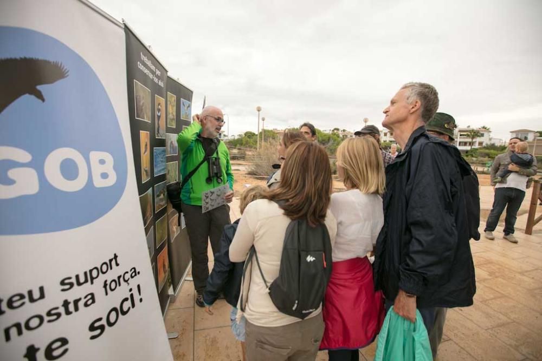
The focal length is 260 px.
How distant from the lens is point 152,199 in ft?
7.36

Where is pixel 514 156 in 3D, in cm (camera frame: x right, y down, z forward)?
(449, -45, 479)

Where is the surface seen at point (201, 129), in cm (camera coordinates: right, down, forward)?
(-70, -52, 263)

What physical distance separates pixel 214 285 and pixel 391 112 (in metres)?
1.54

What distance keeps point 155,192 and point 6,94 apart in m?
1.53

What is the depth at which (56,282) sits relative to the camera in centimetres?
101

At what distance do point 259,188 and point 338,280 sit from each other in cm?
72

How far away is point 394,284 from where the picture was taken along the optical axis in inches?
58.9

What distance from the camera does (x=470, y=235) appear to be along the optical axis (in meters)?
1.63

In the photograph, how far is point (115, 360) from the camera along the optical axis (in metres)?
1.25

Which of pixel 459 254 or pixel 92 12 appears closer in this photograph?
pixel 92 12

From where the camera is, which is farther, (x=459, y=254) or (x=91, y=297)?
(x=459, y=254)

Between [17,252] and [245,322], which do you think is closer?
[17,252]

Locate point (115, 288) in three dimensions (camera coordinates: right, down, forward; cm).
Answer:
(-76, 52, 126)

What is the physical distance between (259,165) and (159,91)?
1267 cm

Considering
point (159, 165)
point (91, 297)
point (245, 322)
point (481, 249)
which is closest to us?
point (91, 297)

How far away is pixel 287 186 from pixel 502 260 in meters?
4.94

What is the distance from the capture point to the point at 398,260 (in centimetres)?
146

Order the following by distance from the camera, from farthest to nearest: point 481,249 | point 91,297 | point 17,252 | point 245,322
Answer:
point 481,249 → point 245,322 → point 91,297 → point 17,252

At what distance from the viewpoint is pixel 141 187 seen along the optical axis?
194cm

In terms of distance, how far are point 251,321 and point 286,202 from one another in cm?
64

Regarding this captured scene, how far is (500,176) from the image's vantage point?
4945mm

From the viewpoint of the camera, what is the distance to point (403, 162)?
1.54 m
